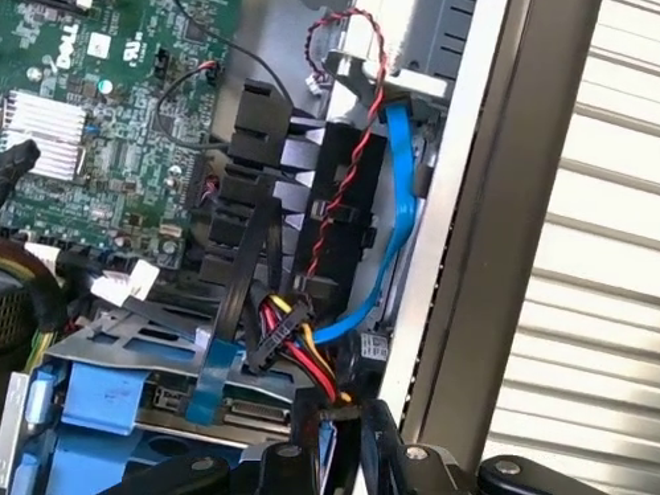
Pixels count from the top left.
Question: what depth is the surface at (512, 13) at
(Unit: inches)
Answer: 7.4

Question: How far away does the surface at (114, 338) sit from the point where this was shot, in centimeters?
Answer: 22.3

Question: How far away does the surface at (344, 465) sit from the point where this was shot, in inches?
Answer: 7.8

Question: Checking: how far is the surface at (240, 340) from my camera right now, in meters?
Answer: 0.172

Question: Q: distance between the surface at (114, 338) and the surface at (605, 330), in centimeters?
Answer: 34.6

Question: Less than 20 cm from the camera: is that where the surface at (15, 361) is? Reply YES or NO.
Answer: NO

